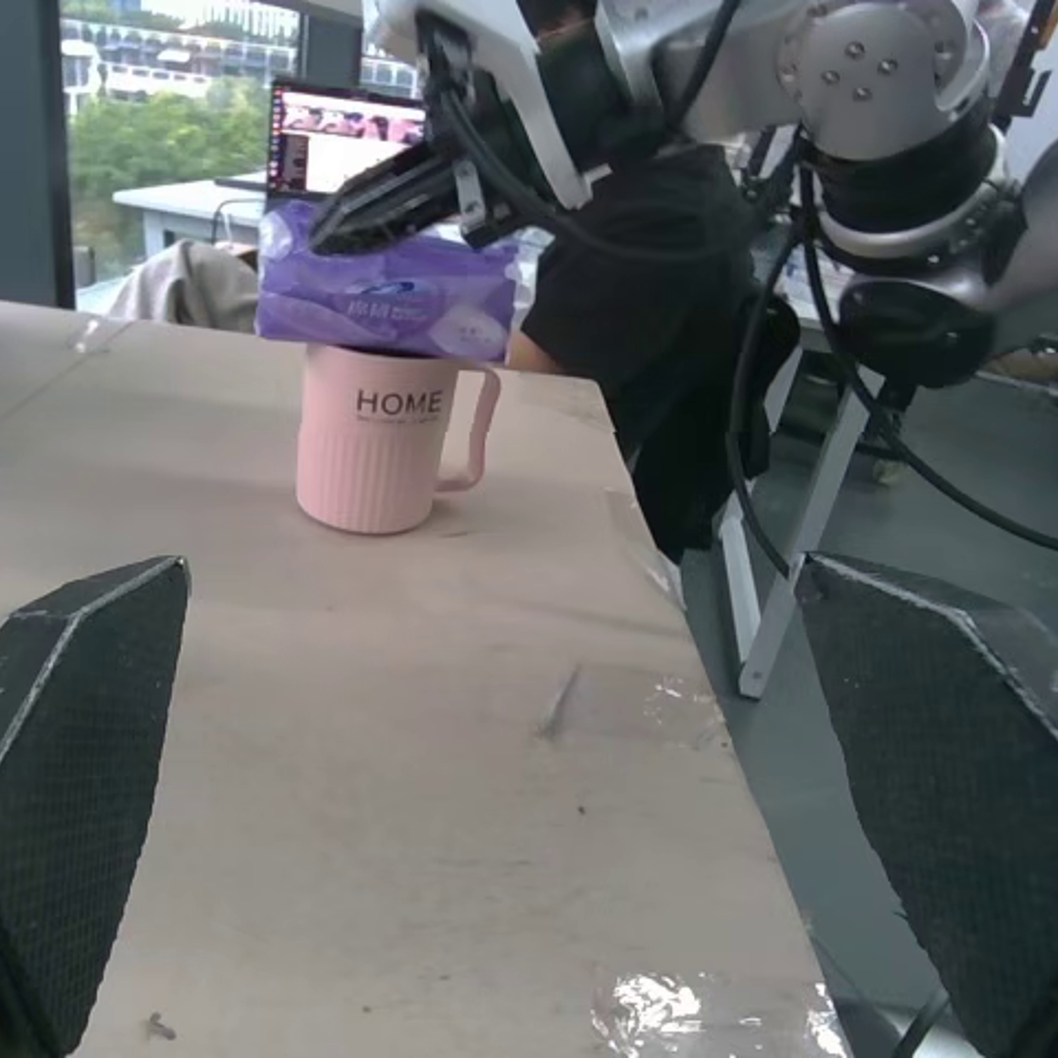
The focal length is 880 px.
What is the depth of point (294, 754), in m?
0.299
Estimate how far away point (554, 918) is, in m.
0.253
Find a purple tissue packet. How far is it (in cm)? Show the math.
Pixel: (386, 289)
Endpoints: (260, 267), (514, 299)
Span in the image = sqrt((514 - 260)^2 + (299 - 267)^2) = 256 px
Real span ≈ 11.0 cm
Distance = focal length * real span / span in the image = 880 * 11.0 / 256 = 37.8 cm
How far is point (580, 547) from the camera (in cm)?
46.1
